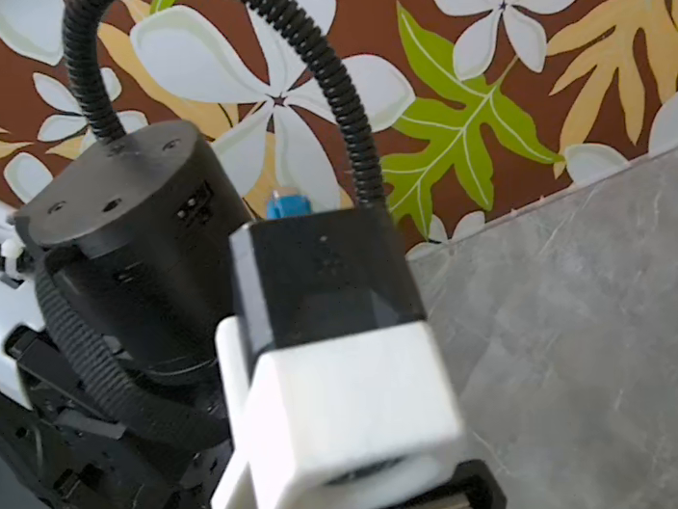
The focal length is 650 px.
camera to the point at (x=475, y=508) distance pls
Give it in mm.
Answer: 174 millimetres
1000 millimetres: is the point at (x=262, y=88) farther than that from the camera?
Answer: no
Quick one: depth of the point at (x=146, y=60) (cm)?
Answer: 61.6 centimetres
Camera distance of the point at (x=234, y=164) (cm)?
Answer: 67.8 centimetres
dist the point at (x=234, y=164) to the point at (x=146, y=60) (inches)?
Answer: 4.8 inches
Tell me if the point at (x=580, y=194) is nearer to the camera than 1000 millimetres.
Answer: yes
